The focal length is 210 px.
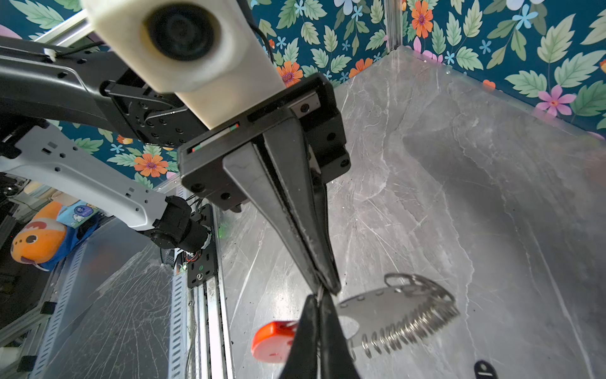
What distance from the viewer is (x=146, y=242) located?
1.951 ft

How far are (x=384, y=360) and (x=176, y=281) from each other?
0.464 m

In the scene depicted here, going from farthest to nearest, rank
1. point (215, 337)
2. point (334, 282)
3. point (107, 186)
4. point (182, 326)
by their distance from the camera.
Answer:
1. point (182, 326)
2. point (215, 337)
3. point (107, 186)
4. point (334, 282)

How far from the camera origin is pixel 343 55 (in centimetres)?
71.2

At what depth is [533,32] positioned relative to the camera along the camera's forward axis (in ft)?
1.274

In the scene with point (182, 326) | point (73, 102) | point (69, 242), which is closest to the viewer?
point (73, 102)

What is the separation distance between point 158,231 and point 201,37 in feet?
1.461

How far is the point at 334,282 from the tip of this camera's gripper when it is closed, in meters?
0.012

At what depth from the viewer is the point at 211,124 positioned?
0.417ft

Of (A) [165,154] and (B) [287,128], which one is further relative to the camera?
(A) [165,154]

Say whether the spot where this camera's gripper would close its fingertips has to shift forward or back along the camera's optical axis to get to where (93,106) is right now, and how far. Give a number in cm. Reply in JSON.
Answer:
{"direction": "forward", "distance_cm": 8.5}

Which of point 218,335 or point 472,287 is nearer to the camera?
point 472,287

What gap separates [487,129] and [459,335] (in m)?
0.365

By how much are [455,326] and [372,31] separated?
0.768m

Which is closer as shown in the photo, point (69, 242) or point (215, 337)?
point (215, 337)

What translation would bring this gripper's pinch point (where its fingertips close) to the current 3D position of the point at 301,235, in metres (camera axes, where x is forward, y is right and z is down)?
(0.005, -0.006, -0.027)

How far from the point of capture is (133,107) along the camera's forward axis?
178 mm

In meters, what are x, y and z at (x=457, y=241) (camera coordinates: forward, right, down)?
(0.349, 0.228, 0.091)

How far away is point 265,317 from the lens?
38.7cm

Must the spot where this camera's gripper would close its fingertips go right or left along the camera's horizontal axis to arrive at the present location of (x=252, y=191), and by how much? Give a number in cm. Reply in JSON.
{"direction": "left", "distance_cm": 3.1}

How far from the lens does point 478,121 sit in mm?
453

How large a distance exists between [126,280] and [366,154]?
2.216 ft

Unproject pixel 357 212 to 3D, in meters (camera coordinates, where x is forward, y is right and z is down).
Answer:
(0.436, 0.082, 0.056)

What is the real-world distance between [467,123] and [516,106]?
0.104 m

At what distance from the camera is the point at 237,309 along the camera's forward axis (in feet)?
1.357

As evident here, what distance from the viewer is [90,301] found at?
548 mm

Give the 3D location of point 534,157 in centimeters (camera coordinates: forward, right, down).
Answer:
(37.7, 38.5, -4.1)
